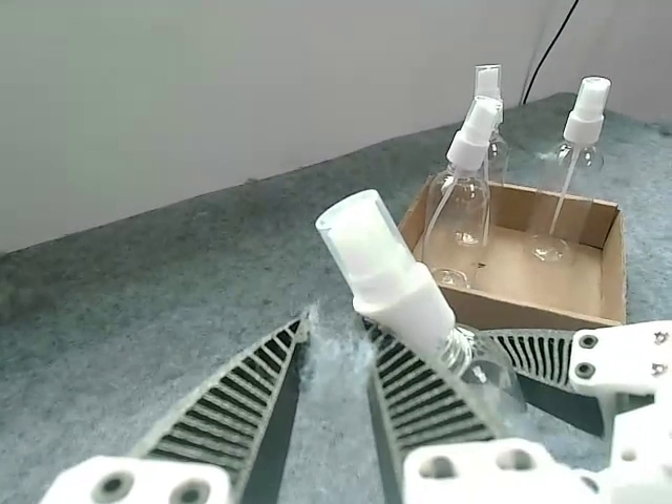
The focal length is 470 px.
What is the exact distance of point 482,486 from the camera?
7.2cm

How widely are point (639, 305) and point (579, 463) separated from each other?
158 mm

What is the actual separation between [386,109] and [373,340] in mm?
515

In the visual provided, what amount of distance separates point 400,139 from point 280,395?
57.1 centimetres

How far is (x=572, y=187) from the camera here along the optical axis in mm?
360

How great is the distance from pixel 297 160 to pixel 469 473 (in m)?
0.511

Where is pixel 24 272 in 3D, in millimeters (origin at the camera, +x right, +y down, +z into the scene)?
(-280, 21, 429)

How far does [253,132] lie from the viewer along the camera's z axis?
0.519m

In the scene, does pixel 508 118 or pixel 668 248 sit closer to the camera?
pixel 668 248

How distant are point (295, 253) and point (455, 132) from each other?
333mm

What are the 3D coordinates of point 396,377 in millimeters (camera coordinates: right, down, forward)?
(13, 28, 104)

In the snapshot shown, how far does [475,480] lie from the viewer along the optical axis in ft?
0.239

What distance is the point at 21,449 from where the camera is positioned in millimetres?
282

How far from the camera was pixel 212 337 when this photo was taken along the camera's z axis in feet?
1.157

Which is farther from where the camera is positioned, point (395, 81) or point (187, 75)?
point (395, 81)

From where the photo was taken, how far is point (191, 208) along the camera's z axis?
506mm

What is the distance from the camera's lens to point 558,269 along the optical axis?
0.397 meters

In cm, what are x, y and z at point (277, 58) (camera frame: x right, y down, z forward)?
(-6.0, -19.9, 49.7)

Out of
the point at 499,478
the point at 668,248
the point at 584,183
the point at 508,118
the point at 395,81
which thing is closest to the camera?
the point at 499,478

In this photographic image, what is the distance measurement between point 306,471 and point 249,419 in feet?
0.628

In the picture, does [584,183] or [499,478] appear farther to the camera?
[584,183]

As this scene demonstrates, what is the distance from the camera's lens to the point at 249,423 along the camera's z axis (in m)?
0.093

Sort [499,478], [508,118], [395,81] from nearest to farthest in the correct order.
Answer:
[499,478] → [395,81] → [508,118]
